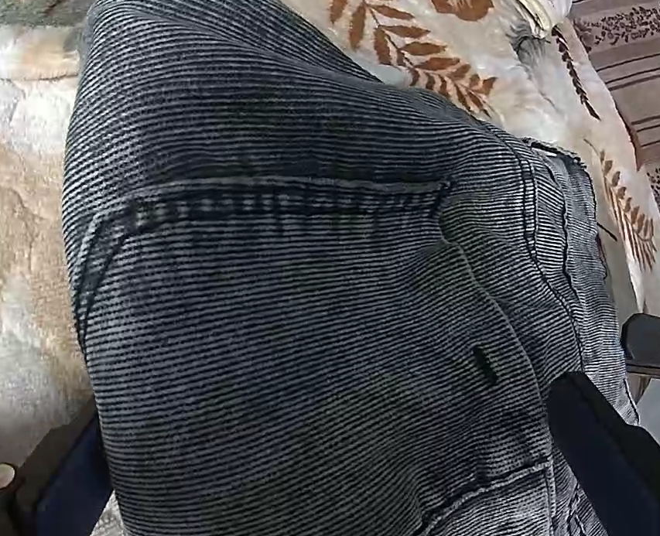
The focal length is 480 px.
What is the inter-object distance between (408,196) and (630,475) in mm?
88

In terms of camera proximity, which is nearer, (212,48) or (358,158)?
(212,48)

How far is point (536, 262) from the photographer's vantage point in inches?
6.01

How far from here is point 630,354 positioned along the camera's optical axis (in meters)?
0.150

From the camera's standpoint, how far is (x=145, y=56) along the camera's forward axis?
85mm

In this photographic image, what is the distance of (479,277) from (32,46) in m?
0.151

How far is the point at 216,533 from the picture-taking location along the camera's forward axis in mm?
75

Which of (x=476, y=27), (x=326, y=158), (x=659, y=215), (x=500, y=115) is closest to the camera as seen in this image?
(x=326, y=158)

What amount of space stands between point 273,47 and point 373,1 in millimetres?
202

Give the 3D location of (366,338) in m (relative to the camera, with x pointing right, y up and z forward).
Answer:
(0.008, -0.016, 0.105)

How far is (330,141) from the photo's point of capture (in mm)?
109

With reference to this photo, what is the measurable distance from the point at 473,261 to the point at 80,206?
104 millimetres

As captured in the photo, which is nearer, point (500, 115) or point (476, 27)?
point (500, 115)

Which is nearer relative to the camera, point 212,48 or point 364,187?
point 212,48

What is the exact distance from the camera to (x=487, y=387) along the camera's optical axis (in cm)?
11.3

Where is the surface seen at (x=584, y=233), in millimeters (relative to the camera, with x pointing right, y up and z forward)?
(120, 15, 202)

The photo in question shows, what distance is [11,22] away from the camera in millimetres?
113

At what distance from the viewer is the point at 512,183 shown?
15.1cm

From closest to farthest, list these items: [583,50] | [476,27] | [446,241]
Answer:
[446,241], [476,27], [583,50]

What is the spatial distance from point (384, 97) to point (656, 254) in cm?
52.3

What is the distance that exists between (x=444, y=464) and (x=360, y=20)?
238mm

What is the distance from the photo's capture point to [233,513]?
0.253 feet

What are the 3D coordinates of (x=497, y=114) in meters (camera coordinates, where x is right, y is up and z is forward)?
(0.120, 0.109, 0.314)
